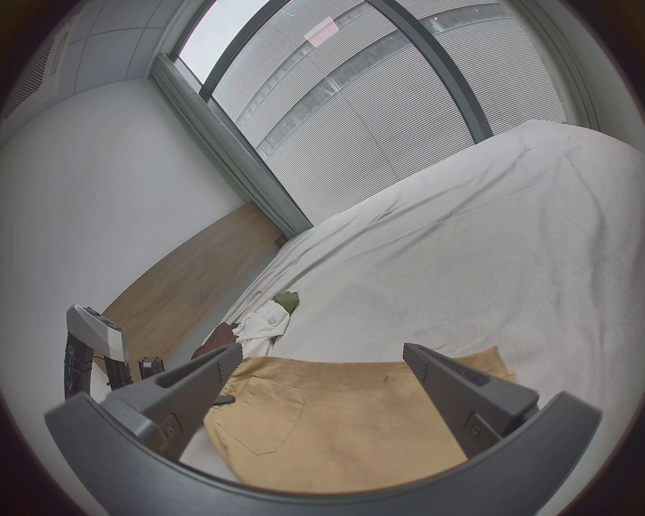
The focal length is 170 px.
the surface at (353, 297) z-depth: 37.6 centimetres
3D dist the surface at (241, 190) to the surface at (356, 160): 94.0 centimetres
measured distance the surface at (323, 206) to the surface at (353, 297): 106.8 centimetres
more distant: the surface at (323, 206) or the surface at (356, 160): the surface at (323, 206)
